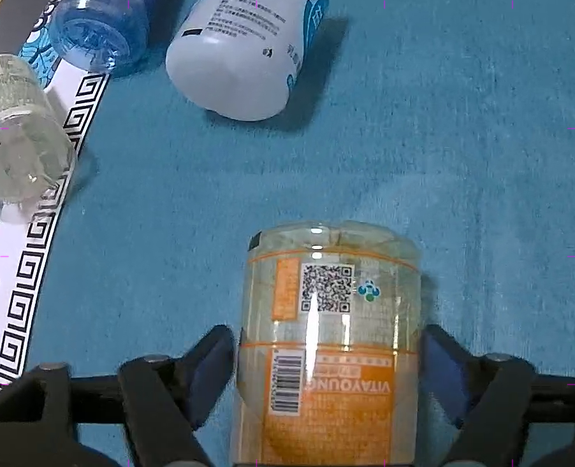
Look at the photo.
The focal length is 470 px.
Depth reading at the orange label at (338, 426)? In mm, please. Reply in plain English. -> 108 millimeters from the camera.
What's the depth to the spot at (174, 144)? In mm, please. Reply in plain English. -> 243 millimeters, roughly.
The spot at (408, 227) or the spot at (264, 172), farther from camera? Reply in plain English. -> The spot at (264, 172) is farther.
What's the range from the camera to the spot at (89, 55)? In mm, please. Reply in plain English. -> About 270 millimeters from the camera.
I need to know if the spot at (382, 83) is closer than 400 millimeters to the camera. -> Yes.
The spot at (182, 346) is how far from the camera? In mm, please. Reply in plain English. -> About 203 millimeters from the camera.
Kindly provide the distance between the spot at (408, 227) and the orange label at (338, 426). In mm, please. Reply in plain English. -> I'd say 101 millimeters.
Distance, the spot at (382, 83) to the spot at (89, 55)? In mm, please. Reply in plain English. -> I get 185 millimeters.
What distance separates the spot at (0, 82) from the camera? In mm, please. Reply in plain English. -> The depth is 237 millimeters.
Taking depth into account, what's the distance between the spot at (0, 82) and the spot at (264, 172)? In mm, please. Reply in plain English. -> Approximately 175 millimeters.
